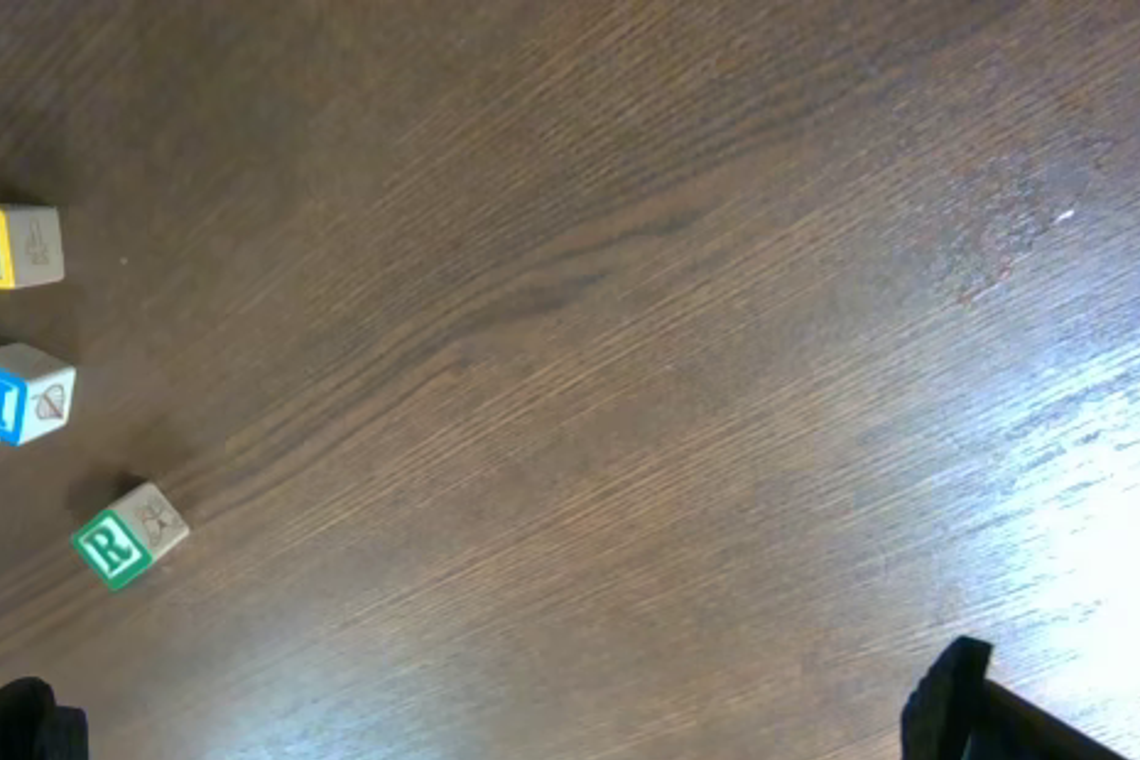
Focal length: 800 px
Set the gripper width for the cube seen at [136, 530]: how wide is it? In inches, please. Digits only. 1.2
The cube seen at [136, 530], length end to end? In inches, please. Digits only. 1.7
